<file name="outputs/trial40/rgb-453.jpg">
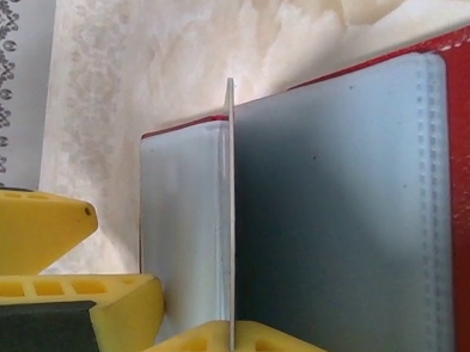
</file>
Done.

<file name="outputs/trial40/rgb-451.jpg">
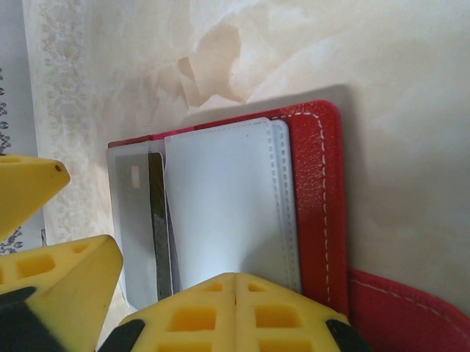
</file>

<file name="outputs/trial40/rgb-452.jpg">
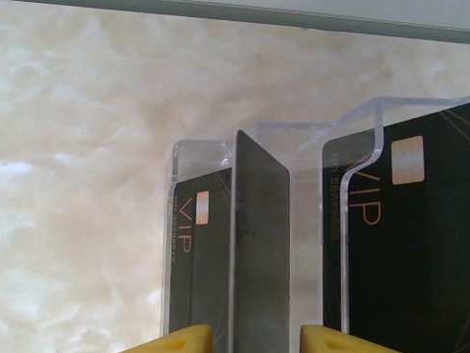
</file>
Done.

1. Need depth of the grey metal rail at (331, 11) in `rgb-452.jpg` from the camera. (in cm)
I'd say 19.1 centimeters.
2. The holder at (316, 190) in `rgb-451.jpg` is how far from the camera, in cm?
Roughly 7.2 centimeters from the viewpoint.
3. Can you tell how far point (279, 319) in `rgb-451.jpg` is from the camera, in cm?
7.2 centimeters from the camera.
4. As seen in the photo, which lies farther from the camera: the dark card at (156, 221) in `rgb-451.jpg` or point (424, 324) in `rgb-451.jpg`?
My answer is the dark card at (156, 221) in `rgb-451.jpg`.
